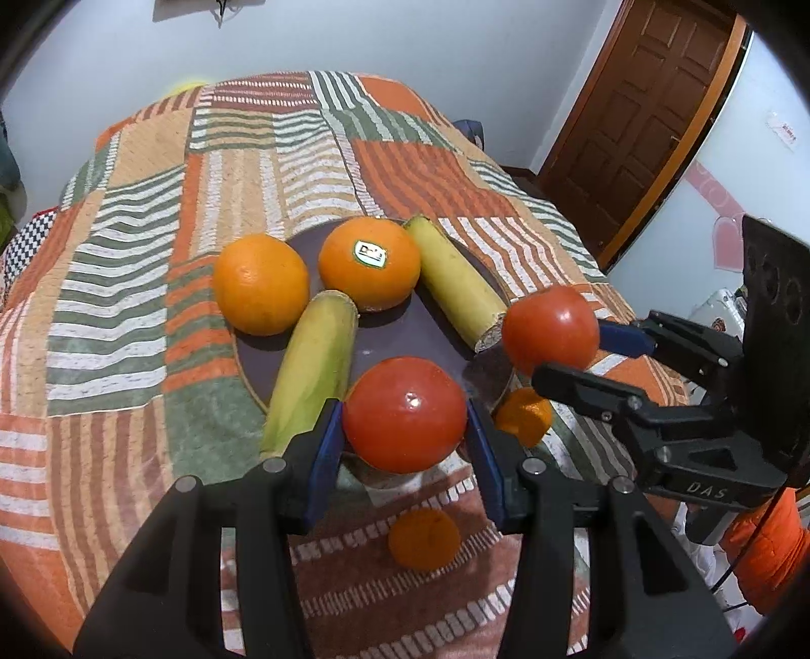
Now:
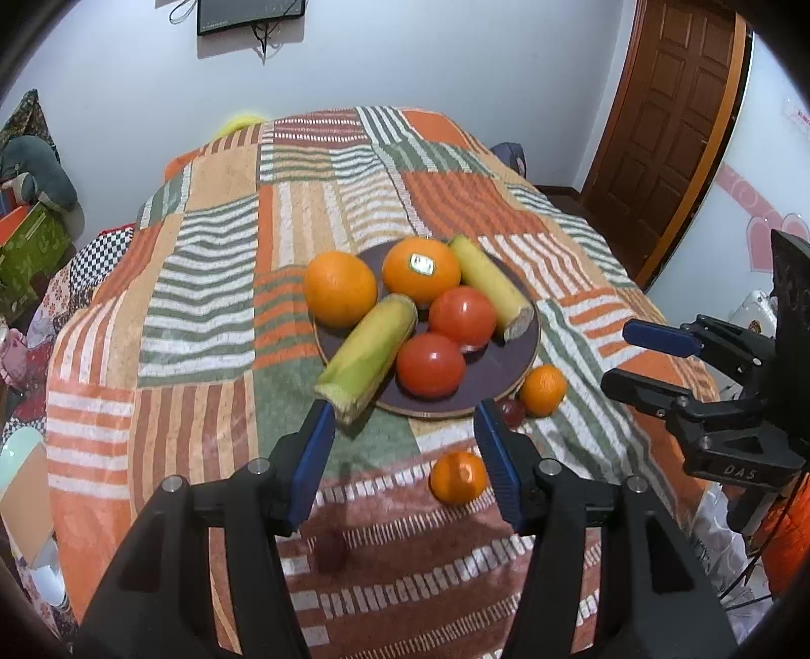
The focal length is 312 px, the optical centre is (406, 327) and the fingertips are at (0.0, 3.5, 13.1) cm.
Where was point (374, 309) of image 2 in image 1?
[307, 311]
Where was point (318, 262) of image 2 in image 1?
[232, 249]
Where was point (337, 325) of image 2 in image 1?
[258, 333]
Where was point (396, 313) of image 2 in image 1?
[335, 317]
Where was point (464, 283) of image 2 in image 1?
[424, 276]
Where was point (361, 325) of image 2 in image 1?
[295, 335]
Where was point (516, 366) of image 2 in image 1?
[490, 386]
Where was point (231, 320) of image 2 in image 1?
[141, 324]
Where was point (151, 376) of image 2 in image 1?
[59, 401]
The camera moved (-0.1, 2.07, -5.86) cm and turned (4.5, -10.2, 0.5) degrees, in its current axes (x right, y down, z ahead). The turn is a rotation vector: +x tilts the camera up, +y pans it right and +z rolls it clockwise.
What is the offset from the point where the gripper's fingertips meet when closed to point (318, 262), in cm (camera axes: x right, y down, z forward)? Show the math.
Same point in image 1: (232, 249)
Lens distortion: too large to triangulate
Depth by eye: about 23.0 cm
Right of the camera: about -6.7 cm
Down from the camera: about -4.9 cm
From the fingertips = (right, down, depth) - fingertips = (-6.7, -4.9, 23.0) - (0.0, 3.5, 13.1) = (-6.7, -8.4, 9.9) cm
Between the fingers? no
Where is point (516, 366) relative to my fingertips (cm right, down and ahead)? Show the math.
Same point in image 1: (490, 386)
Lens distortion: small
Without the rotation = (490, 386) rotated by (-4.5, 10.2, -0.5) degrees = (556, 416)
Parallax in y = 416 - 366 = 50 px
Pixels from centre = 416 - 327 = 89 px
Depth = (focal length * move down - pixels from centre * move ahead) / parallax = (312 * 2.07 - 89 * (-5.86)) / 50 = (645.84 - (-521.54)) / 50 = 1167.38 / 50 = 23.3 cm
Right of the camera: about 8.7 cm
Down from the camera: about 3.1 cm
From the fingertips = (right, down, depth) - fingertips = (8.7, 3.1, 23.3) - (0.0, 3.5, 13.1) = (8.7, -0.4, 10.2) cm
Between the fingers? no
